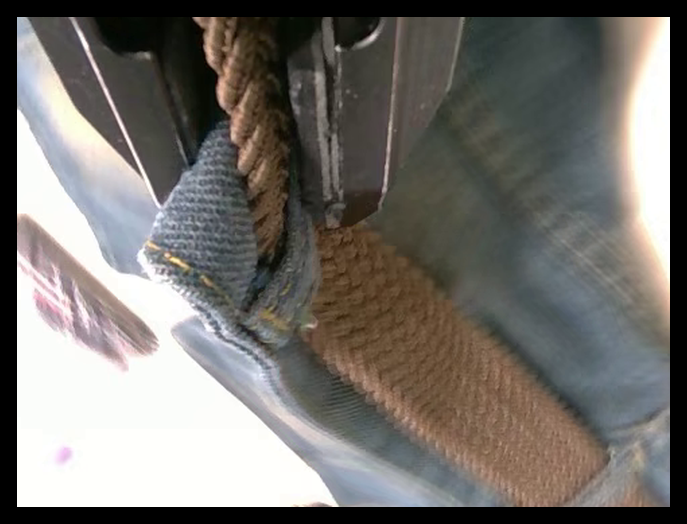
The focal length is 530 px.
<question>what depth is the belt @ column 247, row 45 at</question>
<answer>57 mm</answer>
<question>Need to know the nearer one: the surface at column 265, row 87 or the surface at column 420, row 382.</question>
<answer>the surface at column 265, row 87</answer>
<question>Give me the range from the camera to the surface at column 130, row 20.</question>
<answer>56 mm</answer>
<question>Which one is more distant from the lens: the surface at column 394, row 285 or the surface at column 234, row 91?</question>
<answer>the surface at column 394, row 285</answer>
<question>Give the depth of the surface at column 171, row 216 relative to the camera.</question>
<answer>65 mm</answer>
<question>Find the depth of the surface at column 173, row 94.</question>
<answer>58 mm</answer>
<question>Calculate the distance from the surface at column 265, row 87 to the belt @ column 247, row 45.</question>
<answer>5 mm</answer>
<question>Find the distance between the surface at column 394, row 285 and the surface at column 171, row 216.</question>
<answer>55 mm</answer>
